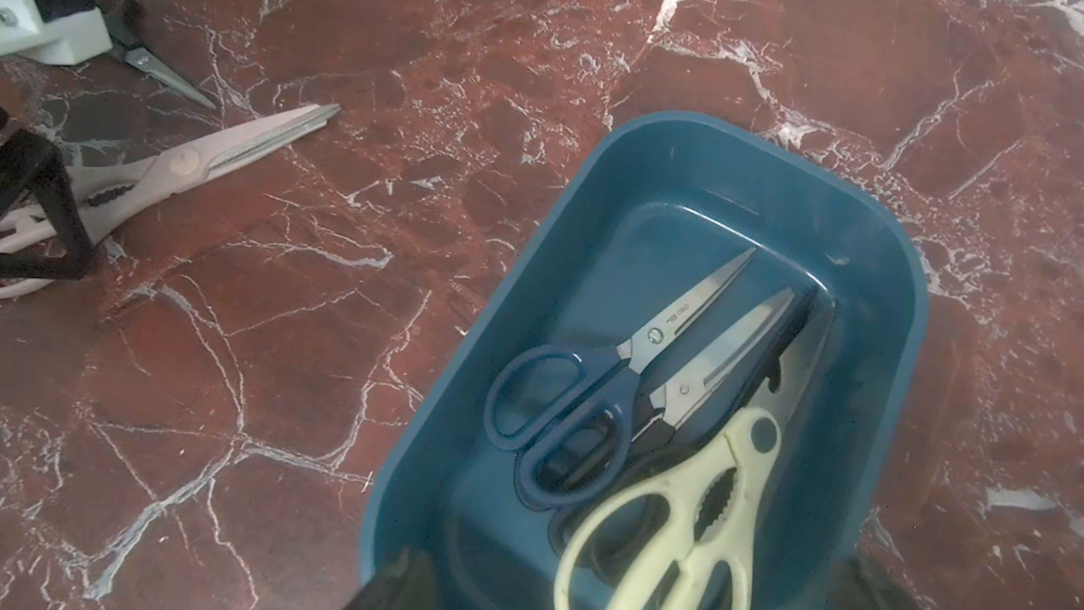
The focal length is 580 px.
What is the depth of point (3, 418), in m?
0.28
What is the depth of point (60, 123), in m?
0.35
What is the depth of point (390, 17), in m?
0.39
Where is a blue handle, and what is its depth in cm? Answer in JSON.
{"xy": [609, 405], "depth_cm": 26.4}
